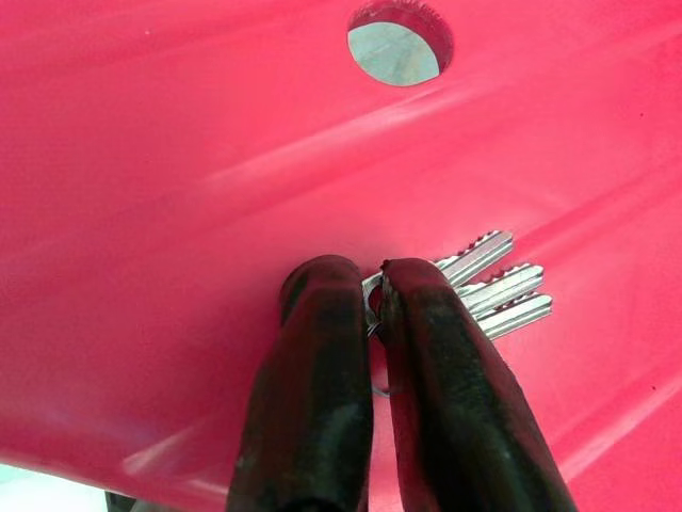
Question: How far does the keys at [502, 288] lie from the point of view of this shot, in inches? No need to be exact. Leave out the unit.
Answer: 4

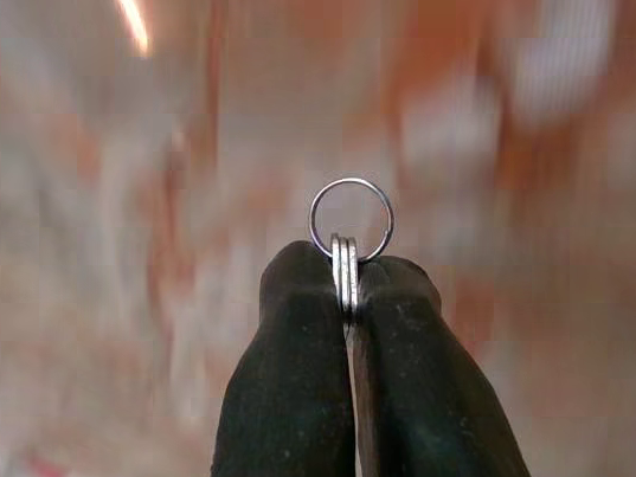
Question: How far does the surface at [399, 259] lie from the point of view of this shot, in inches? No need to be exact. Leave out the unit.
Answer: 4

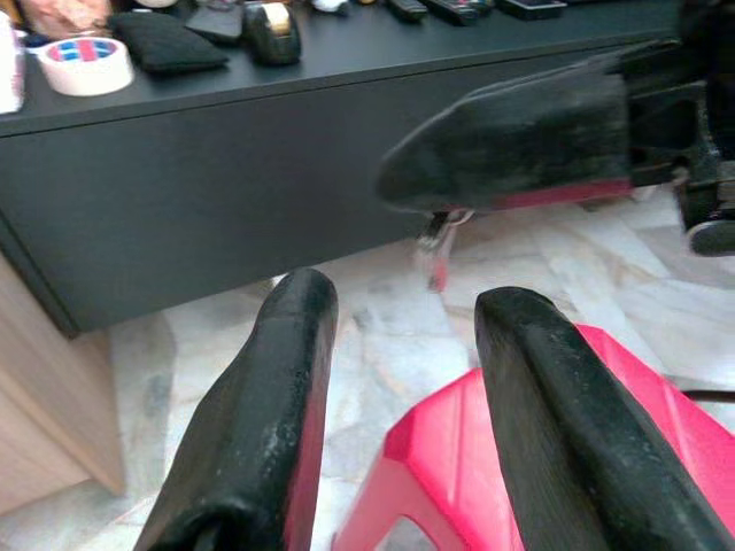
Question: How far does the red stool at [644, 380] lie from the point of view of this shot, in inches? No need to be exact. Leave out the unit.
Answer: 18

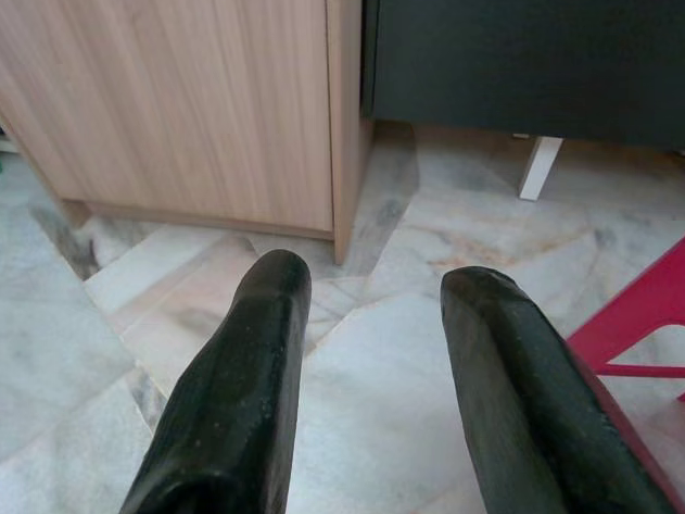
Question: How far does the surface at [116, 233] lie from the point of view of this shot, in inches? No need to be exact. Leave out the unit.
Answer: 36

